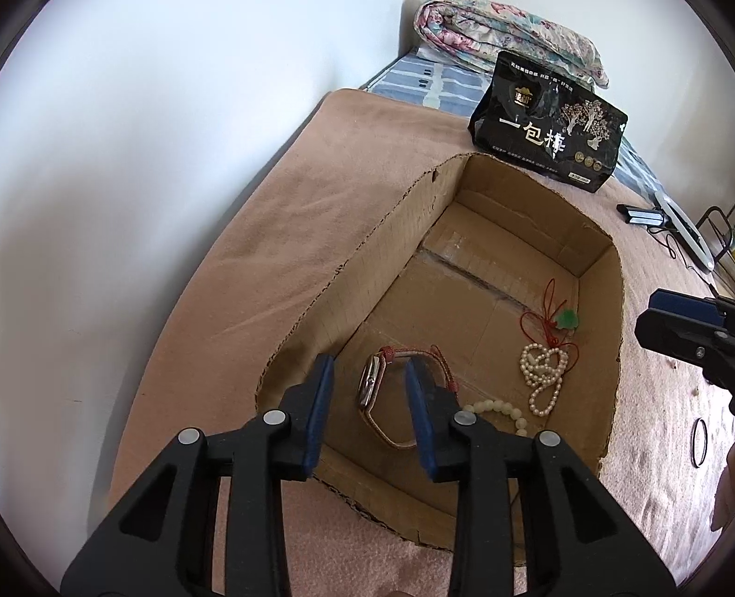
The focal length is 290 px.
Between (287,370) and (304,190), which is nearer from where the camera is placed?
(287,370)

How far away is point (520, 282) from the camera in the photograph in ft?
0.709

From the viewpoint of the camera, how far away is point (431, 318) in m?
0.196

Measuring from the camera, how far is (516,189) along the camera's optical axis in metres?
0.217

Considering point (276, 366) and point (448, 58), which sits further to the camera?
point (448, 58)

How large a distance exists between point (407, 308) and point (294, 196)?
0.155 m

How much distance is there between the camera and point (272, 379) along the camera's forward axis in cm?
11.6

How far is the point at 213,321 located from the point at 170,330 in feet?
0.124

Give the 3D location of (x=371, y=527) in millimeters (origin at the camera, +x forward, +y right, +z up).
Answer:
(130, 3, -136)

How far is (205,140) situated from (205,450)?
24.0 cm

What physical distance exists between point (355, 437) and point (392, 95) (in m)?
0.567

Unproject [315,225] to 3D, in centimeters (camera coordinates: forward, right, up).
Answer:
(24.0, -4.5, 6.3)

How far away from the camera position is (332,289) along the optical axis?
139mm

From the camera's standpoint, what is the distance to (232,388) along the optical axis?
163 millimetres

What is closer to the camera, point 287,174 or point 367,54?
point 287,174

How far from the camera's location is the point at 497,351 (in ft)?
0.609

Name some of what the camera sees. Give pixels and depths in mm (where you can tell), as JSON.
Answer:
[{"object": "folded floral quilt", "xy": [506, 33]}, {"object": "wristwatch", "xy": [369, 385], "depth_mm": 143}, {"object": "cream bead bracelet", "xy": [497, 407]}, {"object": "thin dark ring", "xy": [699, 441]}, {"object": "pearl necklace", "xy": [544, 374]}, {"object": "open cardboard box", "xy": [595, 350], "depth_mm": 155}]

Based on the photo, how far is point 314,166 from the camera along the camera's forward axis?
286 mm
